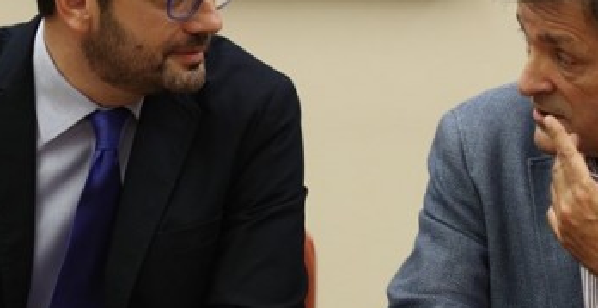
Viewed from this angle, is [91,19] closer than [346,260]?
Yes

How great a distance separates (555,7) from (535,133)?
1.17 feet

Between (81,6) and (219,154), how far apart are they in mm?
328

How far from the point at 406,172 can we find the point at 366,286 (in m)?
0.28

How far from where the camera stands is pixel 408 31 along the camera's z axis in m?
7.74

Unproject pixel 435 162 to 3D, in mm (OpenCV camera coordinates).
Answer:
(221, 14, 5587)

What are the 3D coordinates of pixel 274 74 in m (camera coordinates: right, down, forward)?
(-0.04, -0.13, 5.82)

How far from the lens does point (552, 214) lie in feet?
16.9

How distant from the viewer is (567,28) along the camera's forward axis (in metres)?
5.14

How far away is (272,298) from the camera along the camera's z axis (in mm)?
5449

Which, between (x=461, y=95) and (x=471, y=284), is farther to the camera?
(x=461, y=95)

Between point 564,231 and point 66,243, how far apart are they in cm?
90

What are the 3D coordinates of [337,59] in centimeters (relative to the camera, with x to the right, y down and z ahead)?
(9, -21, 780)

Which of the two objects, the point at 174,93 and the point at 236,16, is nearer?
the point at 174,93

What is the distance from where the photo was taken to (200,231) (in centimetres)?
553

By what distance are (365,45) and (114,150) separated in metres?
2.24

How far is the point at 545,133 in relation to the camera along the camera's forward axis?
5196 millimetres

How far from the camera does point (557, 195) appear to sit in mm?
5118

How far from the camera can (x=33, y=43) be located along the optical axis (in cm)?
577

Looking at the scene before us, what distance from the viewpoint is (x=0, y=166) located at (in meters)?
5.53

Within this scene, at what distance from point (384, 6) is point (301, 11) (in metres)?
0.19
